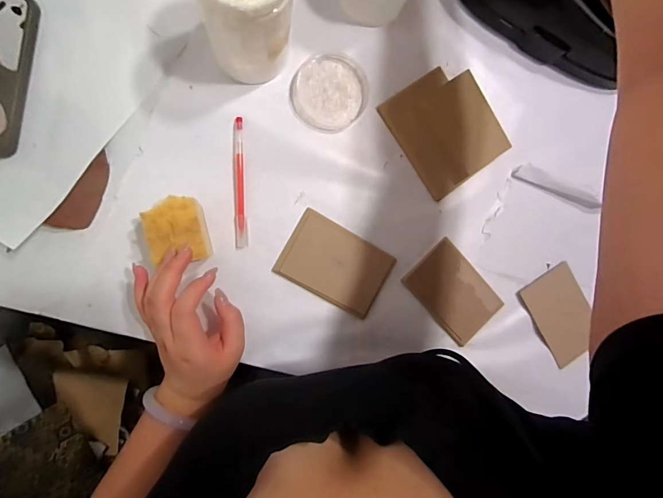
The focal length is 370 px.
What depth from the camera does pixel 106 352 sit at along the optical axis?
2.369 ft

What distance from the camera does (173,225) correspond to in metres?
0.36

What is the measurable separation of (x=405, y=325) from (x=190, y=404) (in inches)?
10.25

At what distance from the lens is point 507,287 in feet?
1.56

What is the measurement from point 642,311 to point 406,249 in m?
0.28

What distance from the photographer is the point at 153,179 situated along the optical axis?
397 mm

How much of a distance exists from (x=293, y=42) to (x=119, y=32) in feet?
0.60

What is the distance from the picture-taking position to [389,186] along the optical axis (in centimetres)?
45.0

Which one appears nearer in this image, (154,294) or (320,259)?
(154,294)

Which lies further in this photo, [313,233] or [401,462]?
[313,233]

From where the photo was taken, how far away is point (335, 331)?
0.44m

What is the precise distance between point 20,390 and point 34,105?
0.53m

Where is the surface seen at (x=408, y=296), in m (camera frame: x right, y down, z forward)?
(0.096, 0.060, 0.458)

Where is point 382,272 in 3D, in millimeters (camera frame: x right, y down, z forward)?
(62, 28, 446)

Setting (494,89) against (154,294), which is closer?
(154,294)

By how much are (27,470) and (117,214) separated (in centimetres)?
54.3

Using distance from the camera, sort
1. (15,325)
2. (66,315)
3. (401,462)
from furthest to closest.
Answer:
(15,325)
(66,315)
(401,462)

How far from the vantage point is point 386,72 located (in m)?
0.44

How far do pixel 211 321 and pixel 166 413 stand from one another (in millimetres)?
101

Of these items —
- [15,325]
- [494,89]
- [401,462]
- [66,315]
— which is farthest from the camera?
[15,325]

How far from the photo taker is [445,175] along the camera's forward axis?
0.44 metres

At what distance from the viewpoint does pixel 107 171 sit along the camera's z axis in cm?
39.2

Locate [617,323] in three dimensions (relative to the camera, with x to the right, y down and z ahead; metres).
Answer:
(0.157, 0.041, 0.201)
